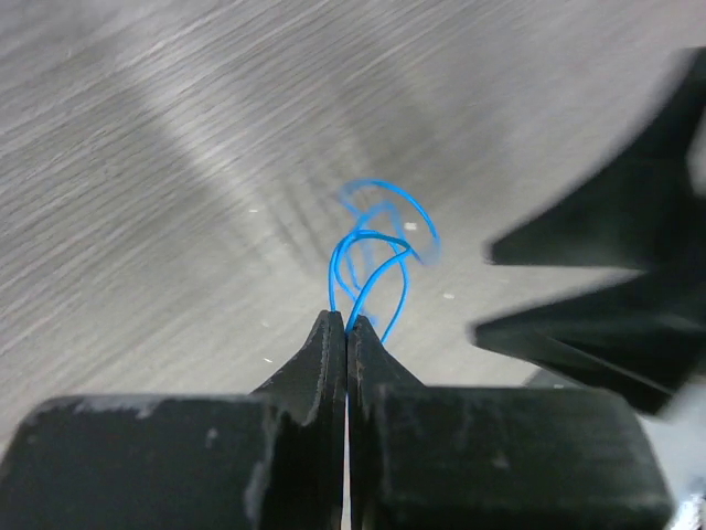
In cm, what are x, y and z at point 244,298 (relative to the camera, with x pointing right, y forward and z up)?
(-5.7, 22.6, -1.6)

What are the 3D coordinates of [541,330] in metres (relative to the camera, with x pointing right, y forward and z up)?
(0.074, 0.171, -0.025)

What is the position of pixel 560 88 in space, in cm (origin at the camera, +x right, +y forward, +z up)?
(13.7, 28.3, 11.8)

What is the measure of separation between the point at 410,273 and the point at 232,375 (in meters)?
0.122

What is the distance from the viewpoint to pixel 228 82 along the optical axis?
0.192m

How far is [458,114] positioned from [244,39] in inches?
4.98

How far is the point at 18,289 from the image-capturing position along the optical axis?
7.03 inches

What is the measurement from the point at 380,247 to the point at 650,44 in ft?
0.835

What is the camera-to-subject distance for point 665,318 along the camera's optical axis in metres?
0.130

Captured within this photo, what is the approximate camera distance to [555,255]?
21.2cm

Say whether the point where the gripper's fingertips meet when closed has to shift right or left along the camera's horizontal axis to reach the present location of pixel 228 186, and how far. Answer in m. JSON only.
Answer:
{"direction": "left", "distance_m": 0.056}

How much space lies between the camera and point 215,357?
22.9cm

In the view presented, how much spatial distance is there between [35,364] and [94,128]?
10.7 cm

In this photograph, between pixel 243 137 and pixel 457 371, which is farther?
pixel 457 371

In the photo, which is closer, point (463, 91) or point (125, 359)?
point (125, 359)

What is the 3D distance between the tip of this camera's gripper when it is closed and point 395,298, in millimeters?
126

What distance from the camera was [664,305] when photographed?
12.7cm

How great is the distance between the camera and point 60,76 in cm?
16.4

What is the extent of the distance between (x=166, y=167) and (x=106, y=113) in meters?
0.030

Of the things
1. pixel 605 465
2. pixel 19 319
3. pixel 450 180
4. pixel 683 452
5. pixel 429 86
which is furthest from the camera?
pixel 683 452

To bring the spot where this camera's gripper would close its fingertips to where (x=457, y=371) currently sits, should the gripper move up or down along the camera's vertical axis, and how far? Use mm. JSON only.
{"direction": "down", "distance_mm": 59}

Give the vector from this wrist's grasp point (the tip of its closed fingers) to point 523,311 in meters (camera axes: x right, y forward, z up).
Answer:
(0.073, 0.029, 0.000)

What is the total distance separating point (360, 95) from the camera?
0.222 m

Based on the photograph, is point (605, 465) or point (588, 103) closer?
point (605, 465)

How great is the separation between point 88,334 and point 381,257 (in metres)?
0.155

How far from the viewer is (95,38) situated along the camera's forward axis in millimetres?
166

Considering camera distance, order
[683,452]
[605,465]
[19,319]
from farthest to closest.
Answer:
1. [683,452]
2. [19,319]
3. [605,465]
